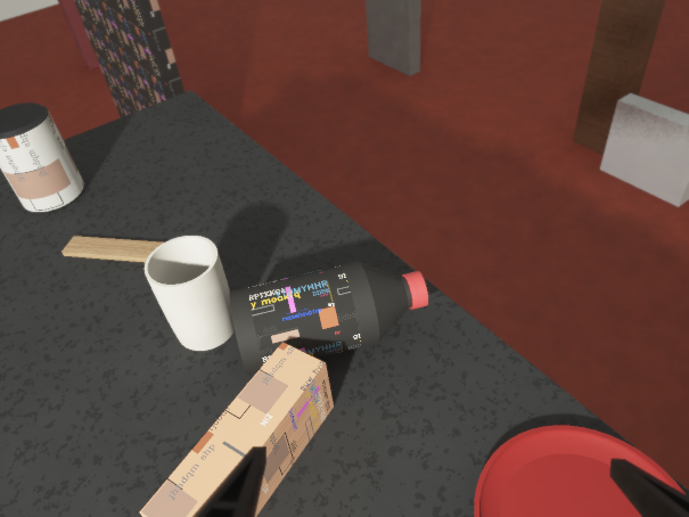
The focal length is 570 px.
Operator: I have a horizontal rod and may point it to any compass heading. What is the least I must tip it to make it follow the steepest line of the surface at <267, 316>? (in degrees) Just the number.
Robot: 28
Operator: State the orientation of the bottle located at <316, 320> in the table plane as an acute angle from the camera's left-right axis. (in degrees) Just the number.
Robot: 14
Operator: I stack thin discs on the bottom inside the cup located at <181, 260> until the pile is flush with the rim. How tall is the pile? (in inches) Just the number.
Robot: 3.2
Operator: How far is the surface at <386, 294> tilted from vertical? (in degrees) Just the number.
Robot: 41
